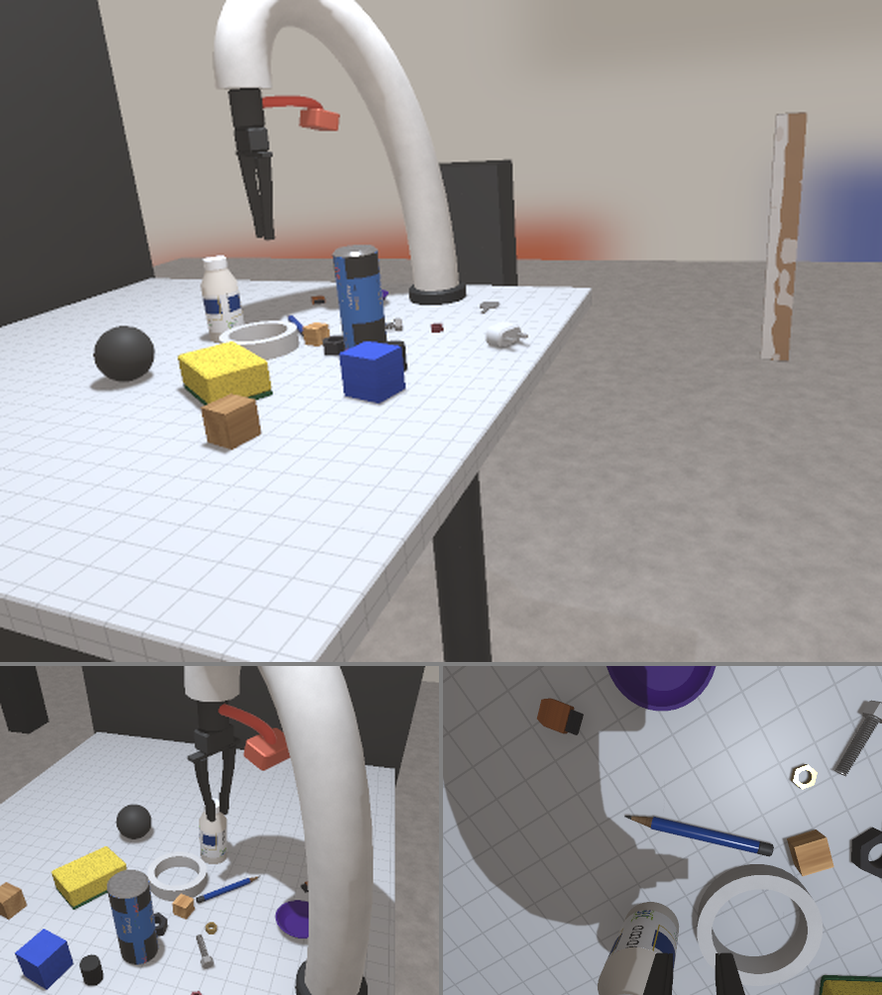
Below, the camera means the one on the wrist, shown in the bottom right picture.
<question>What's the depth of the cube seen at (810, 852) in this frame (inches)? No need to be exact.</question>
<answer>It's 10 in away.</answer>
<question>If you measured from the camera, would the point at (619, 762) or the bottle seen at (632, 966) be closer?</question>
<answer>The bottle seen at (632, 966) is the nearer one.</answer>
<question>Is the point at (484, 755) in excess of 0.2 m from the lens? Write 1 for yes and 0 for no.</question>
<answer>1</answer>
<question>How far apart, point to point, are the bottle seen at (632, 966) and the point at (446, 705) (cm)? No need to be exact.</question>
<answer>About 24 cm apart.</answer>
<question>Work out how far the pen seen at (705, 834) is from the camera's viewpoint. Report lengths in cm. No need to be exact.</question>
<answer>Roughly 26 cm from the viewpoint.</answer>
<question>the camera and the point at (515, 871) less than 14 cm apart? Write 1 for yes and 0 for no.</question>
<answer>0</answer>
